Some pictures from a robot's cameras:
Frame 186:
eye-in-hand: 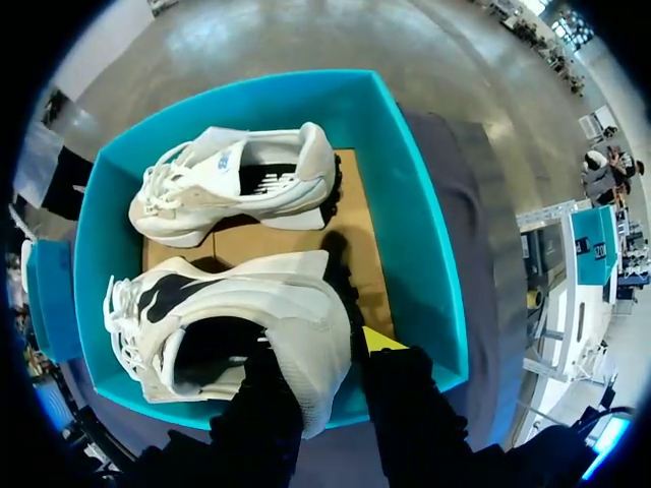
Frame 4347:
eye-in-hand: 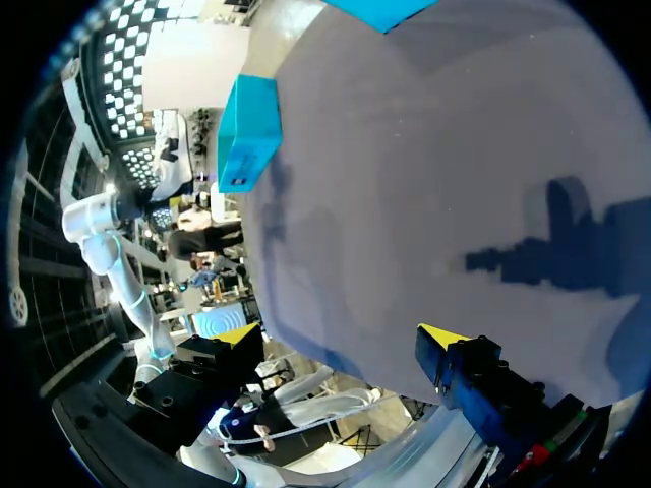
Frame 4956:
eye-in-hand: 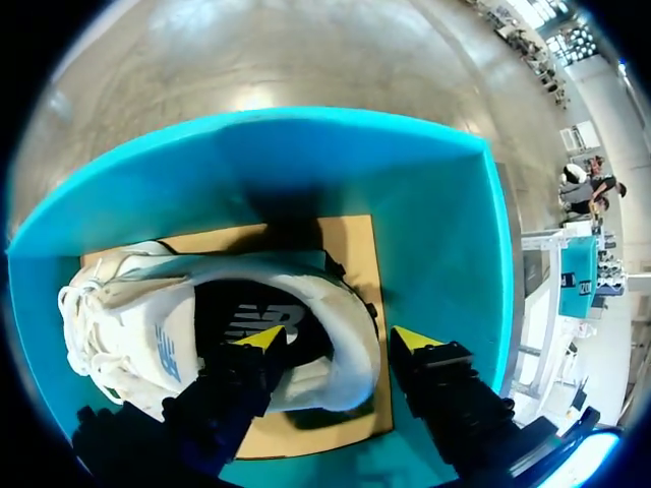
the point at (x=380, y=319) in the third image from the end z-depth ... 27.5 cm
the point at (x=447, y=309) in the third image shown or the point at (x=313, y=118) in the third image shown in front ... the point at (x=313, y=118) in the third image shown
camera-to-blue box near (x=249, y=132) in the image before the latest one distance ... 47.8 cm
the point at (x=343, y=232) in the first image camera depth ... 27.9 cm
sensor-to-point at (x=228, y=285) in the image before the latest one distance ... 399.3 cm
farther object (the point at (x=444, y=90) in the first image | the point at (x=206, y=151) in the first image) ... the point at (x=444, y=90) in the first image
